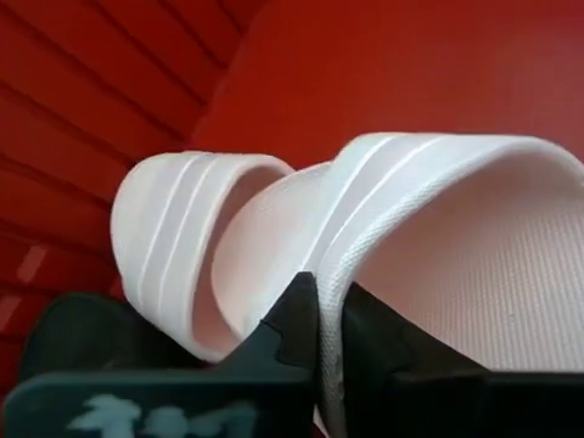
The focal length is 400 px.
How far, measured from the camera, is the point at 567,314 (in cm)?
13.0

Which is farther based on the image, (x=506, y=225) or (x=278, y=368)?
(x=506, y=225)

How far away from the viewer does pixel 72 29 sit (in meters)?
0.20

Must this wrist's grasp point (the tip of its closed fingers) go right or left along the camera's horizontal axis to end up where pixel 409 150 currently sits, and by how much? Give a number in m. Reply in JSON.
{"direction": "right", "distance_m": 0.025}

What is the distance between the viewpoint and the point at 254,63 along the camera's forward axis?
284mm

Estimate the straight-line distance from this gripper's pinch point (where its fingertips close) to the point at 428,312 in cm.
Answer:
5.5

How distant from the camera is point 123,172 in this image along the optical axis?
24.1 cm

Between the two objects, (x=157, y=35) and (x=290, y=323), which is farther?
(x=157, y=35)

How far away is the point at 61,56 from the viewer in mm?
197

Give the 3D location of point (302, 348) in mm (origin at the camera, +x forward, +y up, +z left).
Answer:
(64, -21, -2)

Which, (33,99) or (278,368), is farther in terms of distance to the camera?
(33,99)

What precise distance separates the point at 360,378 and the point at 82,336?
183 millimetres

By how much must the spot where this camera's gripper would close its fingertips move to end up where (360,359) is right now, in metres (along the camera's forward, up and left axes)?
(-0.037, -0.006, -0.005)

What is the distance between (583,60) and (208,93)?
214 millimetres

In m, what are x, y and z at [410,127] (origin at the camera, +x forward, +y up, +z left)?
(0.216, 0.050, -0.064)

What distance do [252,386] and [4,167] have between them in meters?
0.21

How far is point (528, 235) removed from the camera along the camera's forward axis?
0.13m

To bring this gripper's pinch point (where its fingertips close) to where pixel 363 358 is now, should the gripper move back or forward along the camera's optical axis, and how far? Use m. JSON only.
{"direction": "back", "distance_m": 0.038}

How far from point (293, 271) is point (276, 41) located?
221mm

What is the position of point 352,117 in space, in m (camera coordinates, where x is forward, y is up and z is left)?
(0.235, 0.060, -0.035)

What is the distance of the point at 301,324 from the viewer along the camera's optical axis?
0.239 ft

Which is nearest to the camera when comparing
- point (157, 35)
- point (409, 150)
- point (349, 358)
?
point (349, 358)

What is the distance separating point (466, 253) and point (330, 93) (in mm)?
145

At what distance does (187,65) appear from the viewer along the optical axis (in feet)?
0.84

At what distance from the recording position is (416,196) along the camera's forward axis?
93mm

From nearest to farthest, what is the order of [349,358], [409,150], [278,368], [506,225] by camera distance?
[278,368], [349,358], [409,150], [506,225]

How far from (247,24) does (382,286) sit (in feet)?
0.75
